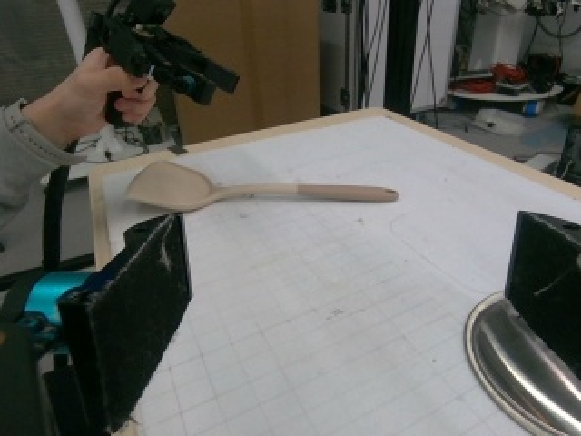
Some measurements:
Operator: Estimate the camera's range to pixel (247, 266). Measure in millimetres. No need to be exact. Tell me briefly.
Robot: I'd estimate 385 mm.
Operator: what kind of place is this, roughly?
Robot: a cluttered lab or workshop
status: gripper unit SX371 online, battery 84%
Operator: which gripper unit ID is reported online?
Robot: SX371
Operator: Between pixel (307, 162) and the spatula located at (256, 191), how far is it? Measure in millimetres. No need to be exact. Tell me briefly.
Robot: Somewhere around 124 mm.
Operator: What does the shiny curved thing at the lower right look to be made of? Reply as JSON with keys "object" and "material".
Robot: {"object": "shiny curved item", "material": "metal"}
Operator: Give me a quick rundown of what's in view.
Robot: A beige spatula lies on a white tabletop with a faint grid, and part of a shiny curved object shows at the lower right. Black gripper jaws frame the near edges, and a person's hand at the upper left holds another black device. Behind the table there's a big brown panel, cables and assorted gear.
